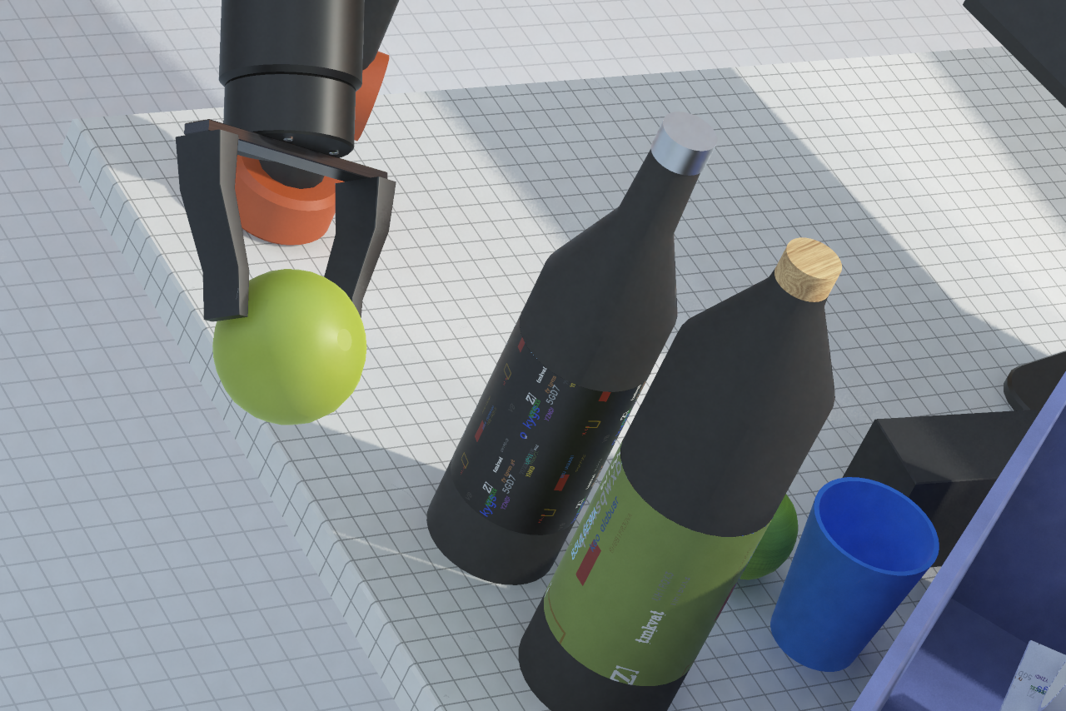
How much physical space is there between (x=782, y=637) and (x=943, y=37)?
1.784 m

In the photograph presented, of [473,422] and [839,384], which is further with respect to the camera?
[839,384]

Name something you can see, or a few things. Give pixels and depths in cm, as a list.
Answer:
- bottle (570, 375): 233.7 cm

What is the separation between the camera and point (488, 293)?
261.7 cm

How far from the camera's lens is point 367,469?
8.088 feet

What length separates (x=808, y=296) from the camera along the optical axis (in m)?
2.214

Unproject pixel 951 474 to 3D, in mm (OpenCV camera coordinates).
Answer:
(237, 67, 2523)

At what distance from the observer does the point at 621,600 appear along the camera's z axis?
231.7 centimetres

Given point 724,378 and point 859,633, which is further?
point 859,633

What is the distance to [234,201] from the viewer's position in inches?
83.57

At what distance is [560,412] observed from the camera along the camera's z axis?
2353mm

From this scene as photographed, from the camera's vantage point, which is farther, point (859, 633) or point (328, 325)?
point (859, 633)

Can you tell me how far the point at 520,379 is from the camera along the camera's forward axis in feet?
7.732

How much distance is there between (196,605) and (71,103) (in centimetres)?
55.9

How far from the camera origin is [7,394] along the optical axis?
3.361 m

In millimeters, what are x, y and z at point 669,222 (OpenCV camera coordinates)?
(70, -69, 2299)

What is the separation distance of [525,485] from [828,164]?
0.525 m

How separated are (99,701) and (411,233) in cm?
65.9
